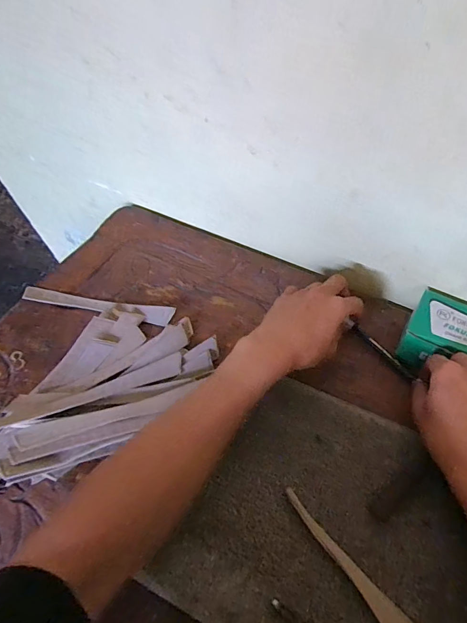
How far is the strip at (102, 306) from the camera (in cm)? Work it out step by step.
Edges: (22, 295), (172, 317)
Physical span ≈ 17.9 cm
Apparent span = sqrt((172 - 22)^2 + (317 - 295)^2) = 152 px
Focal length ≈ 380 px
Distance from the camera = focal length * physical span / apparent span = 380 * 17.9 / 152 = 44.7 cm
